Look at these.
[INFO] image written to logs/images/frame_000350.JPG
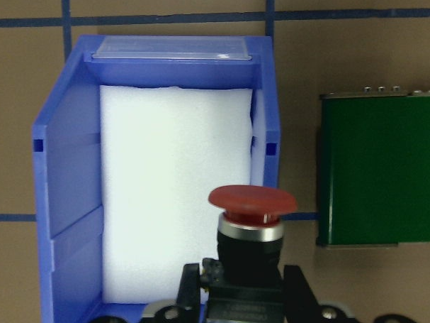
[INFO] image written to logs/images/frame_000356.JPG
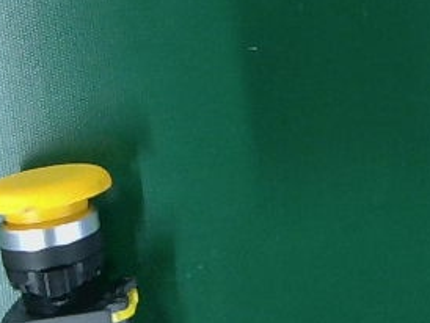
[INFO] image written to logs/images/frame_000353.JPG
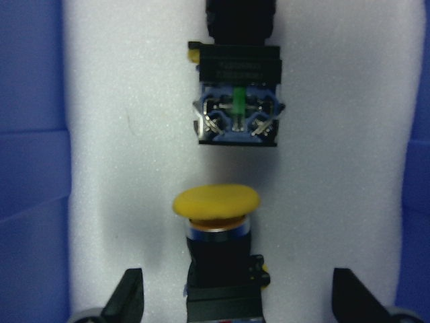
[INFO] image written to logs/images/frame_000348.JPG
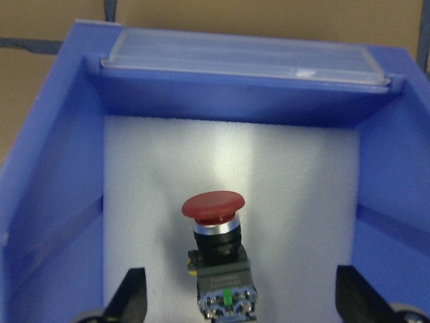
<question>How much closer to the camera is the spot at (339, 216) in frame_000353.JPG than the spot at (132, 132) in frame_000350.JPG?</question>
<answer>21.9 cm</answer>
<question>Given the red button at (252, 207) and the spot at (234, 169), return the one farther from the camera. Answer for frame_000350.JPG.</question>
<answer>the spot at (234, 169)</answer>
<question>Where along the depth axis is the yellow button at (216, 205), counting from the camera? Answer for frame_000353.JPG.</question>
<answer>14.0 cm</answer>
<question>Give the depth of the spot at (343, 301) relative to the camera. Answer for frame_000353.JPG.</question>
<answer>13.4 cm</answer>
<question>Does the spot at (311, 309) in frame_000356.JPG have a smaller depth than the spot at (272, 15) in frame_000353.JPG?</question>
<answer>no</answer>
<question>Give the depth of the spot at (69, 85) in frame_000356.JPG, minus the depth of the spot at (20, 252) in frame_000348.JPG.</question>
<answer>12.2 cm</answer>
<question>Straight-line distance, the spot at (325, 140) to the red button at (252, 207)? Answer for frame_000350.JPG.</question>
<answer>21.1 cm</answer>
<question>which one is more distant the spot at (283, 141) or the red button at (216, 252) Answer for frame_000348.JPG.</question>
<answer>the spot at (283, 141)</answer>
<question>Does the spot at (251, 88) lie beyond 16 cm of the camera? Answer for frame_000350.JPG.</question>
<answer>yes</answer>
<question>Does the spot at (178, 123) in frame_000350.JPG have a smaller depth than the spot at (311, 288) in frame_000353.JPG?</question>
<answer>no</answer>
